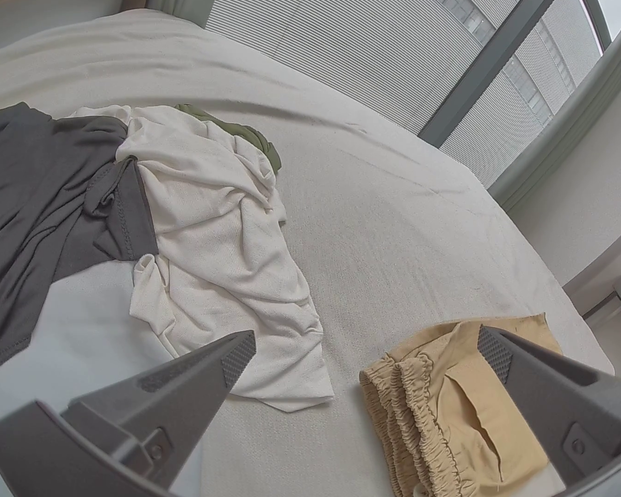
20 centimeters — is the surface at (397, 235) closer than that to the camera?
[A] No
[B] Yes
[A] No
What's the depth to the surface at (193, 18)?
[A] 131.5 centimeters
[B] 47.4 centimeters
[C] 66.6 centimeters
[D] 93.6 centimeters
[C] 66.6 centimeters
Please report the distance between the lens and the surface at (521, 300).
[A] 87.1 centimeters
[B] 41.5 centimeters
[B] 41.5 centimeters
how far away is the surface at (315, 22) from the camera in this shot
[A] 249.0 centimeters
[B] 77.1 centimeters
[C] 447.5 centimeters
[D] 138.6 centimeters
[B] 77.1 centimeters
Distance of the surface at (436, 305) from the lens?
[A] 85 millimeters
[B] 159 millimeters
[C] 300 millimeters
[C] 300 millimeters
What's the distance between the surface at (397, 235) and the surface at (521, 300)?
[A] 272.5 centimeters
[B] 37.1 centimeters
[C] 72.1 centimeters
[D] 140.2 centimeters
[B] 37.1 centimeters
